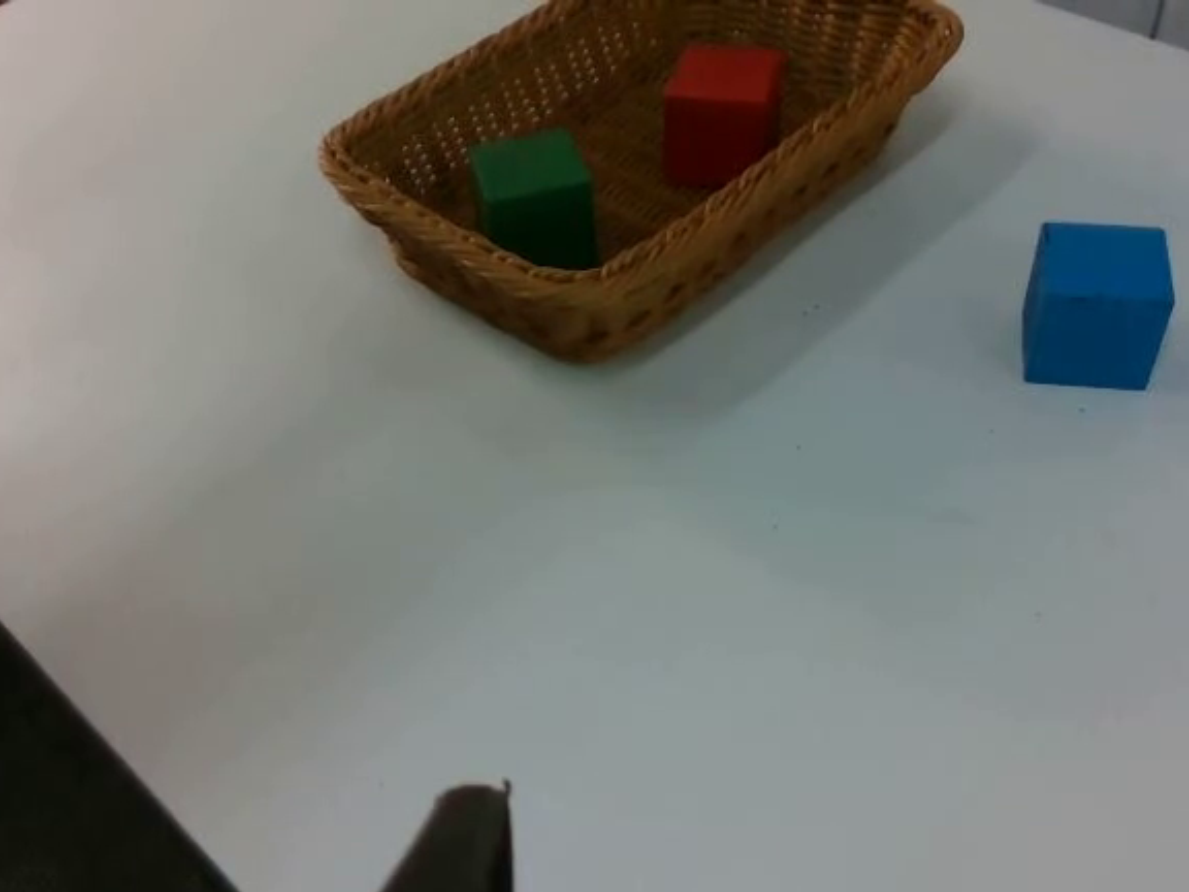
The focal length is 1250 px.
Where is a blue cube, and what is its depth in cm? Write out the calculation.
Location: (1101, 304)
Edges: (1093, 386), (1102, 223)
Size in pixels = sqrt((1102 - 1093)^2 + (386 - 223)^2) = 163 px
Physical size: about 6.8 cm
Depth = focal length * physical size / size in pixels = 1250 * 6.8 / 163 = 52.1 cm
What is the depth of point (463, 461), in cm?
54.8
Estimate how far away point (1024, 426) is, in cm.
53.3
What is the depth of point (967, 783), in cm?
42.9
